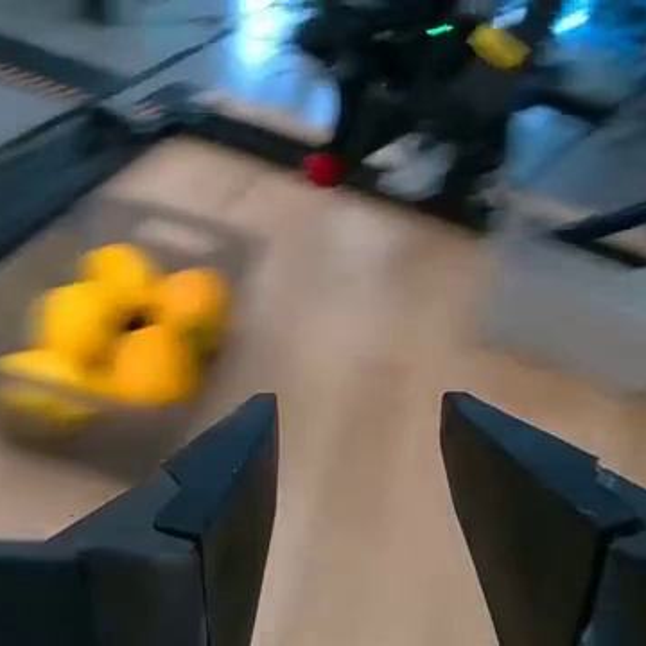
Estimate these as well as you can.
- how far is the yellow fruit at 192,295 in front of gripper along the direction its pointing
[meters]
- 0.292 m
- If the gripper were to line up with the yellow fruit at 192,295, would it shift left or right?
- left
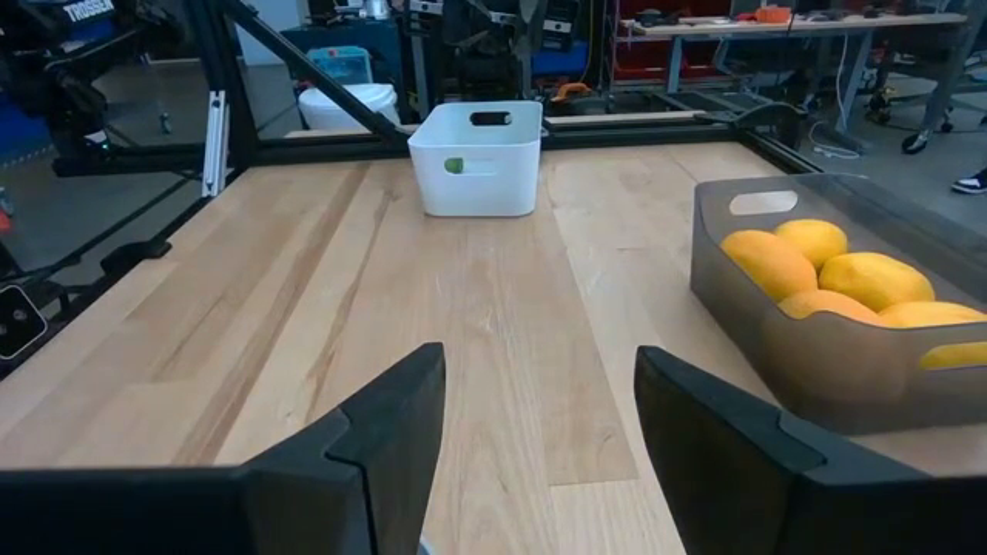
- how far is the yellow fruit at 779,269 in front of gripper along the direction its pointing
[meters]
- 0.221 m
- If the gripper were to line up with the yellow fruit at 779,269, would it shift left or right?
- right
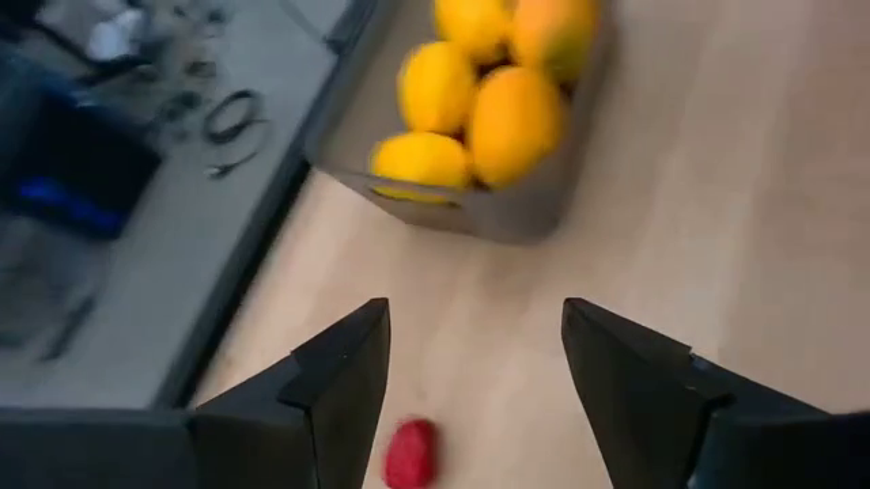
- how far is the dark grey translucent basket at 511,215 in front of gripper along the direction its pointing
[meters]
- 0.122 m
- If the gripper were to line up with the yellow lemon at 437,75, would it shift left or right?
- left
